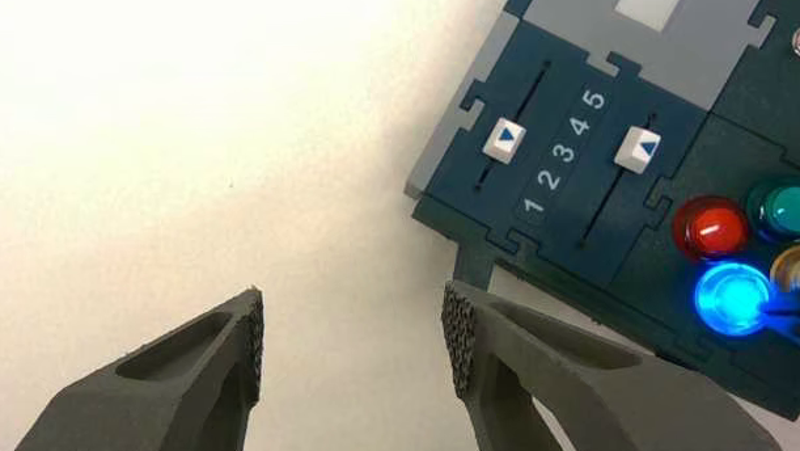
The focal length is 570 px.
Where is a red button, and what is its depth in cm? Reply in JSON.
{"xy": [709, 220], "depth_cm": 25.4}
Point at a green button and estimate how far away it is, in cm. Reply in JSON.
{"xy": [794, 207], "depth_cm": 25.0}
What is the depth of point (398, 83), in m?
0.373
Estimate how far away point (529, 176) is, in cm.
27.4
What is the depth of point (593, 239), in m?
0.269
